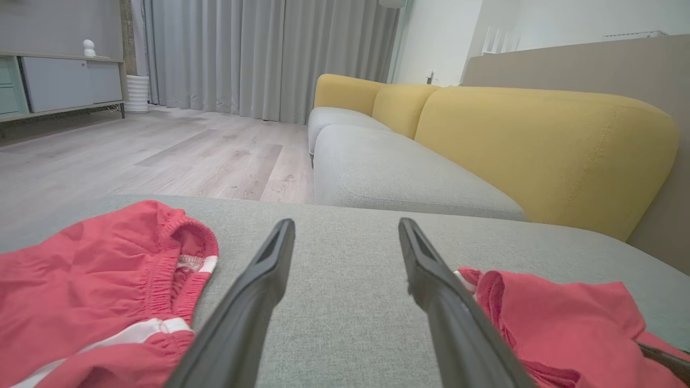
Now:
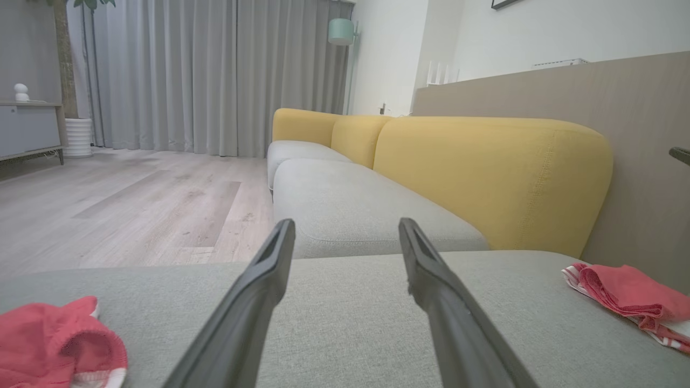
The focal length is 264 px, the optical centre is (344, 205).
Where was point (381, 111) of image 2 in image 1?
[429, 80]
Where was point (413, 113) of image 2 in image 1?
[463, 83]
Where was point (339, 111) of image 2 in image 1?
[384, 78]
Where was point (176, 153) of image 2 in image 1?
[222, 114]
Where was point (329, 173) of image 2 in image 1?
[370, 139]
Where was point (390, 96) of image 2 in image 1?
[440, 64]
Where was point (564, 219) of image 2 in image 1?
[612, 200]
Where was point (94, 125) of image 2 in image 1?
[150, 83]
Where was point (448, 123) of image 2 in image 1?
[500, 94]
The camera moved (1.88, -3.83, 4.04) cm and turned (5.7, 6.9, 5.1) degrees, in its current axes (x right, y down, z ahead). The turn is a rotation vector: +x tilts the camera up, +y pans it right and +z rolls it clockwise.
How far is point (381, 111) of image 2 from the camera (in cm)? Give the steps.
Same point in image 1: (429, 80)
Lens distortion: small
With the camera's turn undone = (429, 80) rotated by (-5.7, -6.9, -5.1) degrees = (383, 109)
Shift in x = 383 - 381 = 2 px, too small to triangulate
Estimated depth ≈ 233.5 cm
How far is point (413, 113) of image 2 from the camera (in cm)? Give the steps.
Same point in image 1: (463, 83)
Lens distortion: small
With the camera's turn undone = (463, 83) rotated by (-5.7, -6.9, -5.1) degrees = (414, 110)
Shift in y = 110 - 113 = -3 px, too small to triangulate
Estimated depth ≈ 188.3 cm
